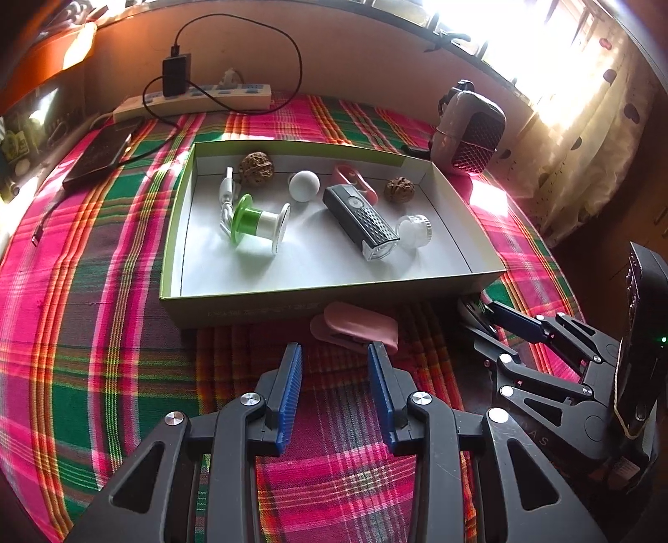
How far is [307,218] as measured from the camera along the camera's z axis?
19.6cm

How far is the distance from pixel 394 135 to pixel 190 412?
0.440m

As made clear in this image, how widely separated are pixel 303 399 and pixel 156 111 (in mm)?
409

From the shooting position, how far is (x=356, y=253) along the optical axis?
0.190 m

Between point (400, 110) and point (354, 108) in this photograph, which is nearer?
point (354, 108)

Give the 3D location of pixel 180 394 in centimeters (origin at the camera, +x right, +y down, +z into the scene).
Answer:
(-8.0, 5.8, 10.9)

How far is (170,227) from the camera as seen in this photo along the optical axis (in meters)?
0.118

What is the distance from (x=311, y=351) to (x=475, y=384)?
122 millimetres

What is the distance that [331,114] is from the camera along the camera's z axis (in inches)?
14.00

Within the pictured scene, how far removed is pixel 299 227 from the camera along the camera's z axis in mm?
189

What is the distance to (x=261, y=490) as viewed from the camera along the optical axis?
9.4 centimetres

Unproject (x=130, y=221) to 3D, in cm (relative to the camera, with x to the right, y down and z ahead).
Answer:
(-16.3, -5.0, 15.4)

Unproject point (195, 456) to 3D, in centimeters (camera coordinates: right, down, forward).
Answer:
(-4.5, 5.6, 6.0)

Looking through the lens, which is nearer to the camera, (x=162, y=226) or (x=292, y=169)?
(x=162, y=226)

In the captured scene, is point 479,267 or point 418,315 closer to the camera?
point 418,315

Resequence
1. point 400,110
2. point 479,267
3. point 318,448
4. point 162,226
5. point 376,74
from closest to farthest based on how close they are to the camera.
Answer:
point 318,448 < point 162,226 < point 479,267 < point 376,74 < point 400,110

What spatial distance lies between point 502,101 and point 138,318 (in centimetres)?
79.1

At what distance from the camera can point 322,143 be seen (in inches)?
8.03

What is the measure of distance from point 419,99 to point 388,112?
0.292 feet

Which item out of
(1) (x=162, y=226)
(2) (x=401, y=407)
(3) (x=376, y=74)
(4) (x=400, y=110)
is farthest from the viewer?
(4) (x=400, y=110)

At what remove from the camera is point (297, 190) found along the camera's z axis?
0.191 m

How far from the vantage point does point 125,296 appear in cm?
12.5

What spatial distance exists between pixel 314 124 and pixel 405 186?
18.6cm
